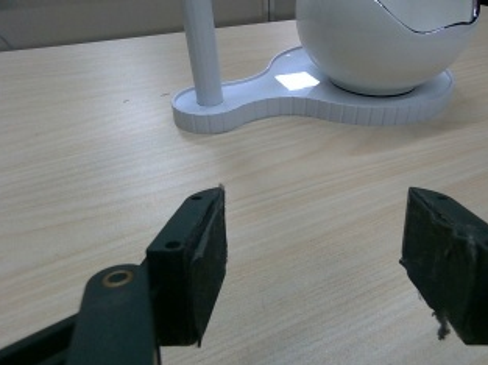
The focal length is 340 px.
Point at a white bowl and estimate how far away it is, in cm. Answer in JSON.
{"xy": [381, 44], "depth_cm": 21.9}
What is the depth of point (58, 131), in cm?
24.4
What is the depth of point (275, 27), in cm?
48.8
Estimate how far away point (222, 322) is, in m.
0.132
